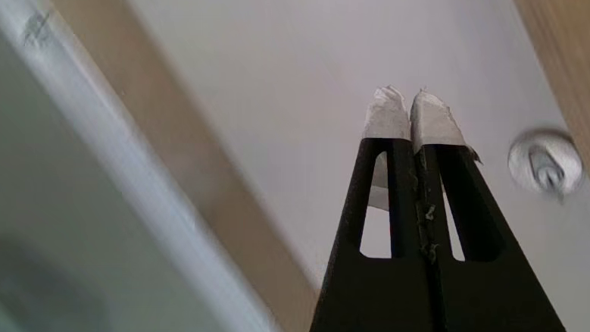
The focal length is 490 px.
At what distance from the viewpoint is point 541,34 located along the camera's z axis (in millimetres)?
174

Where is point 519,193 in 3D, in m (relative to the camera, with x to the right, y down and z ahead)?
(0.168, 0.021, 0.353)

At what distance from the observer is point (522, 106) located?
32.1 cm

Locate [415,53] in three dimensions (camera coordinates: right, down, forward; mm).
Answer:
(85, -79, 336)

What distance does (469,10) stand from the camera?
0.306m

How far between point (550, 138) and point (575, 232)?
3.16 inches

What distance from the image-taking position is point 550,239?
14.17 inches

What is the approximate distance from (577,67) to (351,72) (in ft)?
0.663

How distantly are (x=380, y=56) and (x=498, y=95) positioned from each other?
3.47 inches

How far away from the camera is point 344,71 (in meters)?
0.365

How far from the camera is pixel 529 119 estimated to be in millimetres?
323

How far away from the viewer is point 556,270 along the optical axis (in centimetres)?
37.0

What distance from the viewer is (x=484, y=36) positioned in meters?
0.309

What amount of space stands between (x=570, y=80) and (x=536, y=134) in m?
0.161

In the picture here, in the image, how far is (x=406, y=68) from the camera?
34.4cm

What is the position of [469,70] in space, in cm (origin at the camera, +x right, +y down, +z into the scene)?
(12.0, -6.6, 32.4)
